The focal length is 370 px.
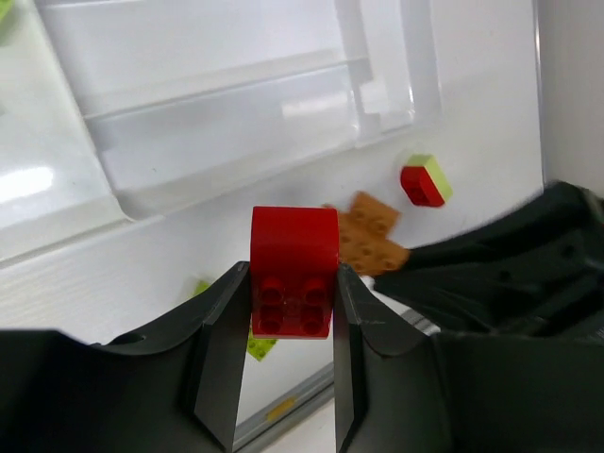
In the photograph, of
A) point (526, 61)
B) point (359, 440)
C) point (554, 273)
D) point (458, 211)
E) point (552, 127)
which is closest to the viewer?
point (359, 440)

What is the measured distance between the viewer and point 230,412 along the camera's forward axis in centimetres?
10.8

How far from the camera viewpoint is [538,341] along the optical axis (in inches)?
1.33

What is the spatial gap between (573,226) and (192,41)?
12.00 inches

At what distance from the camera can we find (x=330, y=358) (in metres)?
0.44

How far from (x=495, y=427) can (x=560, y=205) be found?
210mm

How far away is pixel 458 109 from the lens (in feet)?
1.64

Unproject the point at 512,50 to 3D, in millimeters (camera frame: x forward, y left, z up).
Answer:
(544, -313, 266)

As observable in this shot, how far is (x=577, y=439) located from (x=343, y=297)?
7.8cm

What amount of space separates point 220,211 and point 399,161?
0.23m

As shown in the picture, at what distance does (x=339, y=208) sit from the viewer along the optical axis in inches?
16.42

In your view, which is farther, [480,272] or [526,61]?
[526,61]

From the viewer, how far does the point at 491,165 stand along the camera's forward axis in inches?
21.89

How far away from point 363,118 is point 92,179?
10.89 inches

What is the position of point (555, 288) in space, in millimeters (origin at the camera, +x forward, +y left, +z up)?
(191, -132, -30)

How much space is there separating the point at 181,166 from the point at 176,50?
94 millimetres

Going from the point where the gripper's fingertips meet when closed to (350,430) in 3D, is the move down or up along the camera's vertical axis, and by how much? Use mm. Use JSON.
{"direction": "down", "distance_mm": 25}

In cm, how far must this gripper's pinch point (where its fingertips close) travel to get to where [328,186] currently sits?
26.6

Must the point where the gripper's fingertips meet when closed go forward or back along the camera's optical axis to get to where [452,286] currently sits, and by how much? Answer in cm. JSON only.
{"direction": "forward", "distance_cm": 7.4}

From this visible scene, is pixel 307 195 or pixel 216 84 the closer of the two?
pixel 216 84

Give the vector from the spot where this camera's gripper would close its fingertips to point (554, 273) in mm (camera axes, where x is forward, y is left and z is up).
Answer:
(32, -131, -5)

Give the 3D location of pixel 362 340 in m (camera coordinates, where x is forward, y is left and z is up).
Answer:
(0.074, -0.012, -0.022)

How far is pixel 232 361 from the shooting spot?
0.360 ft

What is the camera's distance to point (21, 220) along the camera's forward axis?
265 millimetres

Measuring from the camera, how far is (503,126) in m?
0.56

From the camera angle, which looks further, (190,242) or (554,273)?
(190,242)

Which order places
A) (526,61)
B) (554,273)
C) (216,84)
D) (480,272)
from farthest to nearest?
1. (526,61)
2. (216,84)
3. (480,272)
4. (554,273)
